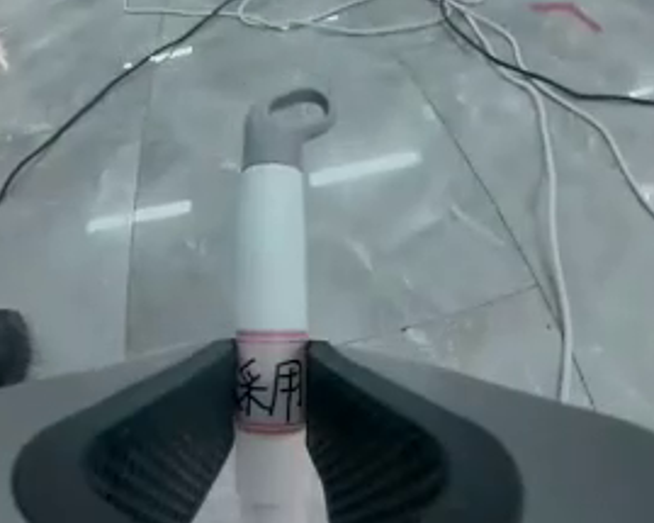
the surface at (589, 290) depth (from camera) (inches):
13.9
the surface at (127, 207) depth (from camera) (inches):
16.4
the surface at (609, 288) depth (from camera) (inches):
13.9
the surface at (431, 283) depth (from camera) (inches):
14.5
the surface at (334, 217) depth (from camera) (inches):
15.9
